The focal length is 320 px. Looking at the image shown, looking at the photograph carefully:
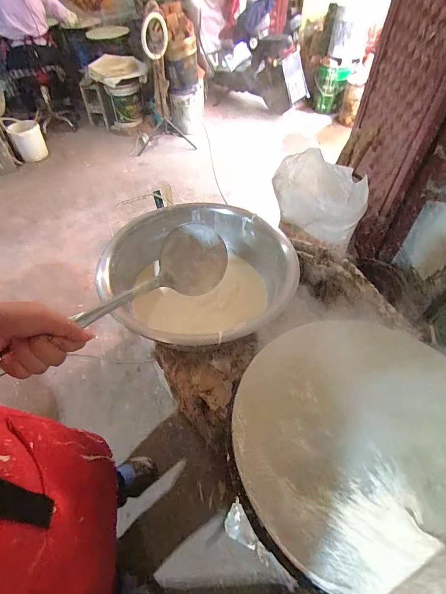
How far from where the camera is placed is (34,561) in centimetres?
35.7

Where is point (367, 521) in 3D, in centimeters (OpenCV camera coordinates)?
(17.1, 27.3, 40.9)

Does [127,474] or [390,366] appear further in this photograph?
[127,474]

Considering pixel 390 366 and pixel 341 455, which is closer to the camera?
pixel 341 455

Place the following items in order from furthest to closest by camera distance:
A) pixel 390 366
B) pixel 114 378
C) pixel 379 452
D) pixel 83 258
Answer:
pixel 83 258 > pixel 114 378 > pixel 390 366 > pixel 379 452

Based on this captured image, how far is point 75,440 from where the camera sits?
0.62 meters

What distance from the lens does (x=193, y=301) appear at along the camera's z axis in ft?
2.96

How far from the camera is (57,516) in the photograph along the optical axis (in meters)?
0.43

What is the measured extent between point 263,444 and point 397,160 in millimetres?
1569

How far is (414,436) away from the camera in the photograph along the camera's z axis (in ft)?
1.55

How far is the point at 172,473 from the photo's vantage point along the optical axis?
121.4 centimetres

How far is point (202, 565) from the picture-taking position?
3.509 ft

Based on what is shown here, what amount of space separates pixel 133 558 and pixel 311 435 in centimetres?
98.0

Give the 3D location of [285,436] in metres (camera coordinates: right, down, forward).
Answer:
(0.085, 0.200, 0.470)

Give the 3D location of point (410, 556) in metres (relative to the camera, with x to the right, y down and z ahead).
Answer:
(0.209, 0.296, 0.388)

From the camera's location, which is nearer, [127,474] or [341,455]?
[341,455]

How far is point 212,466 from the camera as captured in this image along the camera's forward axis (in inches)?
48.24

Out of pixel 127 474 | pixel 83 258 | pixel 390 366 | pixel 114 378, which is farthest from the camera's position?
pixel 83 258

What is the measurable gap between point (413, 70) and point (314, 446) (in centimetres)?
166.8

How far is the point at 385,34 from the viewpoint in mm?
1683

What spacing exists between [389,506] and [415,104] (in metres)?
1.61

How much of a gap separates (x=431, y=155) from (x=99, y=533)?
5.724ft

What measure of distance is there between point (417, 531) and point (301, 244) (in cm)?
75.3
